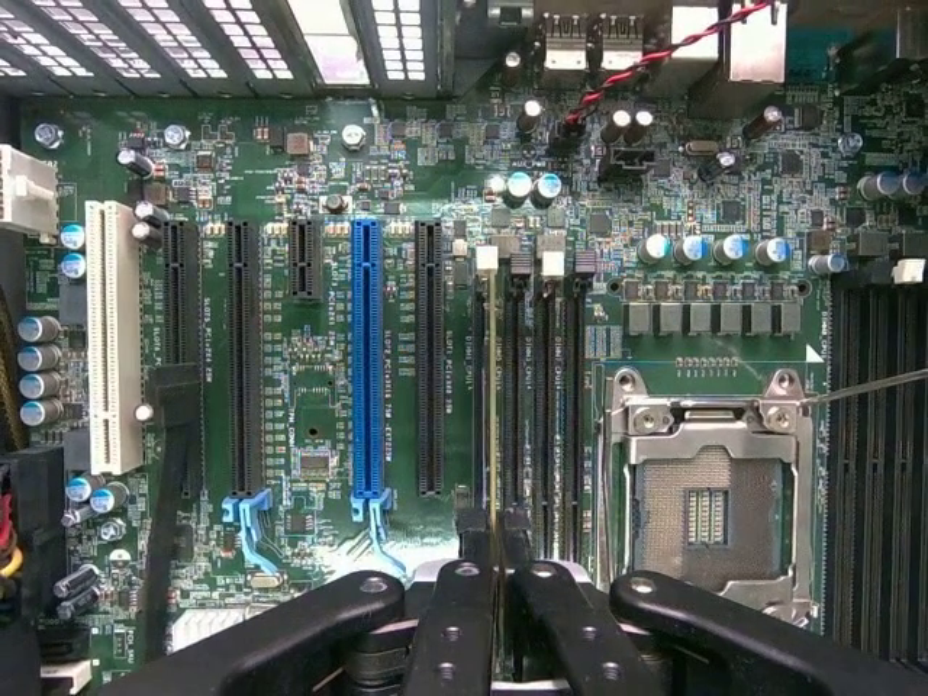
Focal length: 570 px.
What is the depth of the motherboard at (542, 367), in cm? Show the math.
Physical size ≈ 26.7 cm
Opposite edges: (46, 392), (829, 354)
Size in the image = √((829 − 46)² + (392 − 354)²) = 784 px
Depth = focal length × physical size / size in the image = 570 × 26.7 / 784 = 19.4 cm
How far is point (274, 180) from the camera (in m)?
0.19
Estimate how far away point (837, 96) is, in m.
0.20
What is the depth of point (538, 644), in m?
0.10
